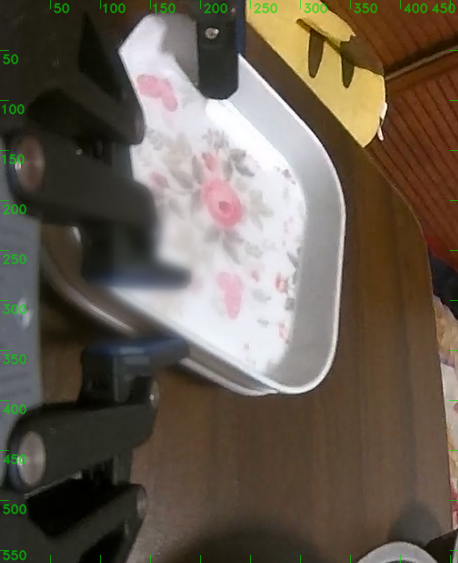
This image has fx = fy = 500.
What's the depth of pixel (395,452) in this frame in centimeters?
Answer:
Roughly 32.6 centimetres
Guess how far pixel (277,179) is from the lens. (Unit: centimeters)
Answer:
Roughly 23.1 centimetres
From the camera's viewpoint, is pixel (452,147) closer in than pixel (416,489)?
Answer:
No
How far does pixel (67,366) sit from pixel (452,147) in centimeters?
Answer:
Roughly 102.2 centimetres
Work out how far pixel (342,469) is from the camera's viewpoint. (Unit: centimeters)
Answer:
Roughly 27.1 centimetres
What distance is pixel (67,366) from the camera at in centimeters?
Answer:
Roughly 15.8 centimetres
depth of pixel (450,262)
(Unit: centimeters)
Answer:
Roughly 130.4 centimetres
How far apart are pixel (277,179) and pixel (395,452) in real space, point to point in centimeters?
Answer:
Roughly 21.5 centimetres
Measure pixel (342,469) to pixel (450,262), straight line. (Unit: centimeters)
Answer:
Roughly 118.2 centimetres
